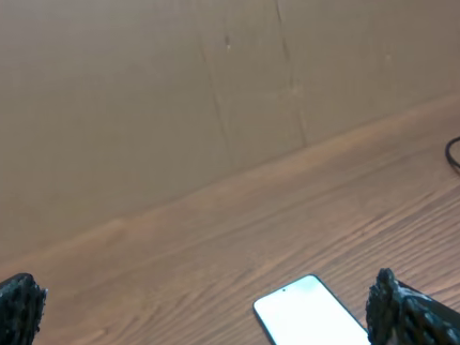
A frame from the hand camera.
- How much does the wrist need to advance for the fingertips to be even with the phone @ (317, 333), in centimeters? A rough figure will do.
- Close to 14 cm.
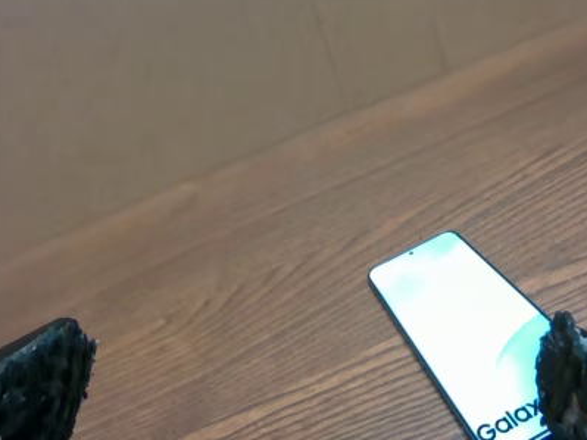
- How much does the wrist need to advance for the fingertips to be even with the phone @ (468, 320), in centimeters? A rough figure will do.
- Close to 15 cm.
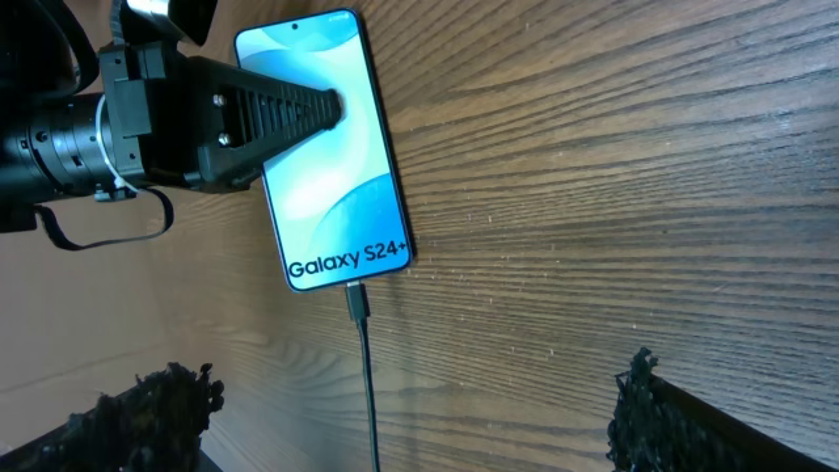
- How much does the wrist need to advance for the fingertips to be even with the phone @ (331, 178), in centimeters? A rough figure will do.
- Close to 17 cm.
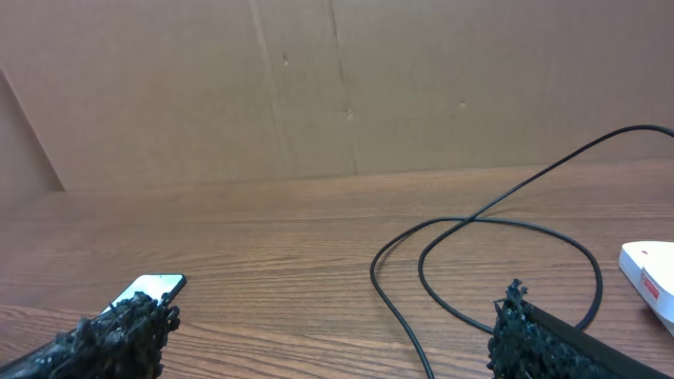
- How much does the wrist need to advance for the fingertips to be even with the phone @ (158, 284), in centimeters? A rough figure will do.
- Close to 27 cm.
